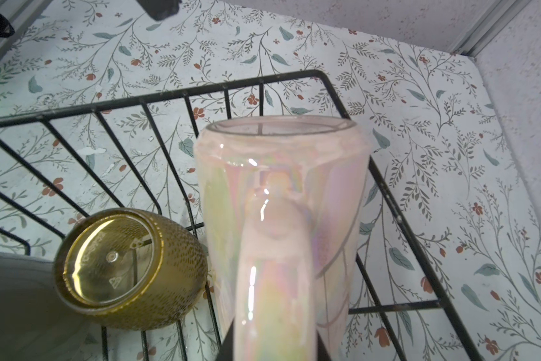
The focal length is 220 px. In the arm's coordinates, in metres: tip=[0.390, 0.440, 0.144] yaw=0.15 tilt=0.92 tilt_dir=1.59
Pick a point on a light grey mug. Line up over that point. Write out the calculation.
Light grey mug: at (24, 333)
Going straight down, the gripper lands at: (250, 308)
Offset right in the picture ≈ -0.128 m
Offset up in the picture ≈ -0.008 m
Picture right, in the arm's axes = (cos(yaw), sin(yaw)) = (cos(0.15), sin(0.15)) = (0.989, 0.149)
Picture up, in the arm's axes = (-sin(yaw), cos(yaw)) = (-0.149, 0.989)
Move = offset right * picture right + offset up * picture up = -0.128 * (0.989, 0.149) + (-0.008) * (-0.149, 0.989) = (-0.125, -0.027) m
Goal = tip + move = (0.390, 0.440) + (-0.125, -0.027) = (0.265, 0.413) m
Distance to move = sqrt((-0.125)^2 + (-0.027)^2) = 0.128 m
Lined up to begin with (within 0.02 m)? 0.128 >= 0.02, so no
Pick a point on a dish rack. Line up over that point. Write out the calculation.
Dish rack: at (42, 117)
Going straight down, the gripper lands at: (250, 308)
Offset right in the picture ≈ -0.124 m
Offset up in the picture ≈ 0.091 m
Picture right, in the arm's axes = (cos(yaw), sin(yaw)) = (cos(0.15), sin(0.15)) = (0.989, 0.149)
Picture up, in the arm's axes = (-sin(yaw), cos(yaw)) = (-0.149, 0.989)
Move = offset right * picture right + offset up * picture up = -0.124 * (0.989, 0.149) + 0.091 * (-0.149, 0.989) = (-0.136, 0.072) m
Goal = tip + move = (0.390, 0.440) + (-0.136, 0.072) = (0.254, 0.512) m
Distance to move = sqrt((-0.136)^2 + 0.072^2) = 0.154 m
Lined up to begin with (within 0.02 m)? 0.154 >= 0.02, so no
